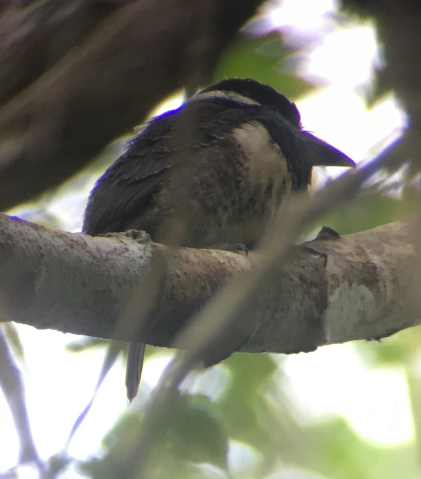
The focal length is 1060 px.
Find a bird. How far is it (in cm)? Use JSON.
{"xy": [209, 174], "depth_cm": 41.6}
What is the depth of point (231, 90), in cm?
48.8
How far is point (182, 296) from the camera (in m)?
0.34
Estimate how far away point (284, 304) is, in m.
0.37
